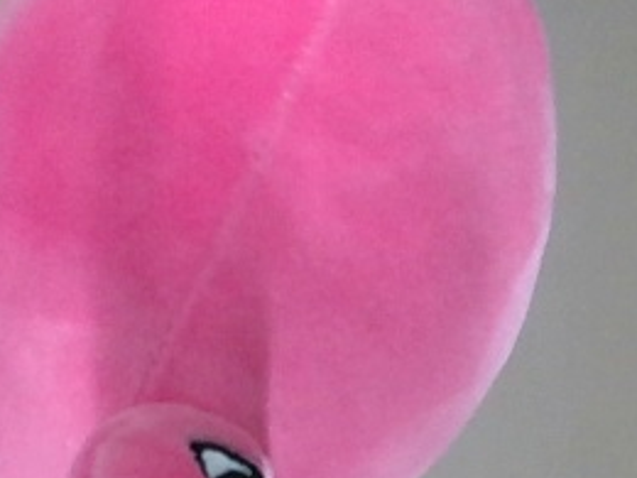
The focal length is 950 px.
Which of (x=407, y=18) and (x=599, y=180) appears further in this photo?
(x=599, y=180)

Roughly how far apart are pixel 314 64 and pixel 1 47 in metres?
0.064

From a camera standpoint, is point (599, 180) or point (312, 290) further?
point (599, 180)

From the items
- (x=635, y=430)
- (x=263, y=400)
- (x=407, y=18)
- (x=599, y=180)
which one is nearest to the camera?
(x=263, y=400)

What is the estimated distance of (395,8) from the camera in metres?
0.197

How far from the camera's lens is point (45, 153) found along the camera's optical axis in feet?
0.595

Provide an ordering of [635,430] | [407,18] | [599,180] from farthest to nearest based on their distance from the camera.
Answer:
[635,430] → [599,180] → [407,18]

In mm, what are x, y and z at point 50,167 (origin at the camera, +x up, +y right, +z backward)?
(14, -52, -181)

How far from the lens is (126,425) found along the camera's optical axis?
15.3cm

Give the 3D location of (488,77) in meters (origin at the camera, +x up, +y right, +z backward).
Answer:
(0.033, 0.034, -0.202)

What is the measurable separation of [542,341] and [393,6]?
1.412 ft

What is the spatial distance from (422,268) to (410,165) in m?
0.020

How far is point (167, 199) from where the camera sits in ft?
0.585

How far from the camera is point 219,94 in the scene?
0.599 ft

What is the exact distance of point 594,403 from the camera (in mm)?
619

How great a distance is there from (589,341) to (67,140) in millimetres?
470

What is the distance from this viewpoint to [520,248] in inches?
7.99

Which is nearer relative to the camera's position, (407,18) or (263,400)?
(263,400)

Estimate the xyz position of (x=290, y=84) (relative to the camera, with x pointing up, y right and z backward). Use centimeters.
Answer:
(2.9, -0.6, -18.5)

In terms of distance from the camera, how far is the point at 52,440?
179mm

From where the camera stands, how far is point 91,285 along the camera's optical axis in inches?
6.94

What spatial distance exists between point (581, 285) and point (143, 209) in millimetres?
436

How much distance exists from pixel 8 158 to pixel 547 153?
0.113 metres
